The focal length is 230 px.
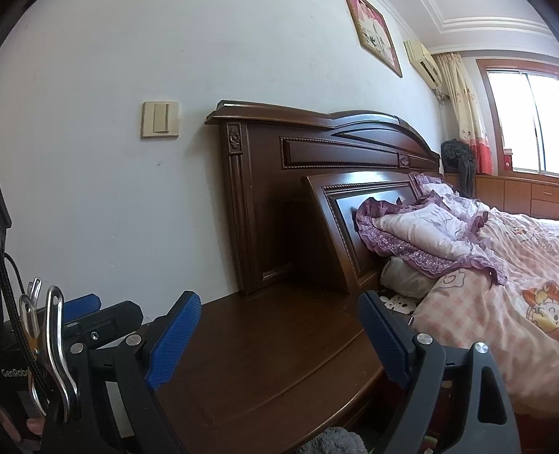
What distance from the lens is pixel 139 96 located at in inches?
14.49

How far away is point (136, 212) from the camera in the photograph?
41.0 cm

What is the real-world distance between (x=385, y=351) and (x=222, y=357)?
33.5 centimetres

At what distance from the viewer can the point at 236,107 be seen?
1.506 ft

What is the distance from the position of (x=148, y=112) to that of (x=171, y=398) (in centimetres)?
54.4

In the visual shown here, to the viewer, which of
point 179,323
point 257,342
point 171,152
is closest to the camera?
point 179,323

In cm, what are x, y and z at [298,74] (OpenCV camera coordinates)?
(6.4, -52.0, 63.5)

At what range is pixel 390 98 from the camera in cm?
108.7

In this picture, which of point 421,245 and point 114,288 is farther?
point 421,245

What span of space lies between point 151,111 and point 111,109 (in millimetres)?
99

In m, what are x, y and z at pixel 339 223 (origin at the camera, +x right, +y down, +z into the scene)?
(0.154, -0.010, 0.565)

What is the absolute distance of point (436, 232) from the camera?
1.799 ft

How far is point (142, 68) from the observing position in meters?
0.352

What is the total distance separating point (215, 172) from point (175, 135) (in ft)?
0.437

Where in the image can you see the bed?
[499,279]

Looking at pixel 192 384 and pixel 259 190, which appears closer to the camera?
pixel 192 384

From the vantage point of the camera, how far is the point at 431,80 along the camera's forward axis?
5.517 ft

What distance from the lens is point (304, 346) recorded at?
0.348 metres
